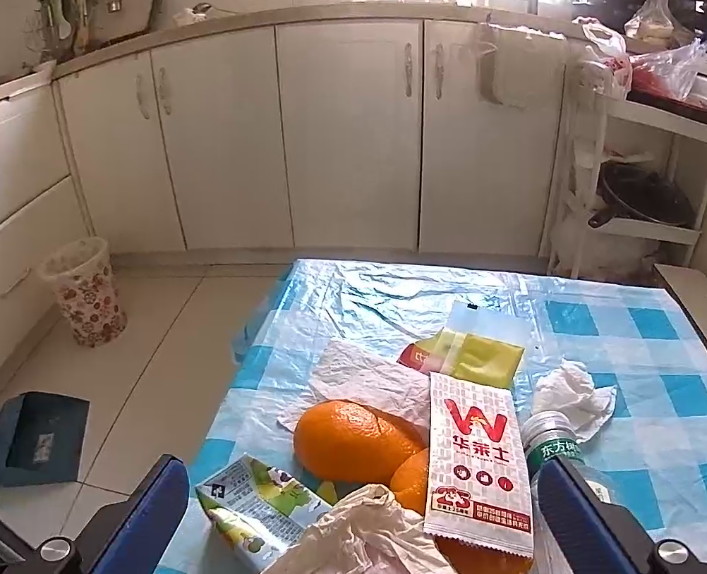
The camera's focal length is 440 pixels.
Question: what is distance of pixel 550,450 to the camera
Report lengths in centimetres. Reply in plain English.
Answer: Along the camera's viewing axis, pixel 550,450 is 25.2 cm out.

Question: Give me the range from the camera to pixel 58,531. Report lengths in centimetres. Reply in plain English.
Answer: The distance between the camera and pixel 58,531 comes out to 60.5 cm.

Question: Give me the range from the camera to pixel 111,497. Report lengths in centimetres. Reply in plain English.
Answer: The estimated depth of pixel 111,497 from the camera is 68.7 cm.

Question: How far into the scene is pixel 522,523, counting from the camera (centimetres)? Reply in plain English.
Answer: Pixel 522,523 sits 20.3 cm from the camera.

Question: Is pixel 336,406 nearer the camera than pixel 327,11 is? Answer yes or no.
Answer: Yes.

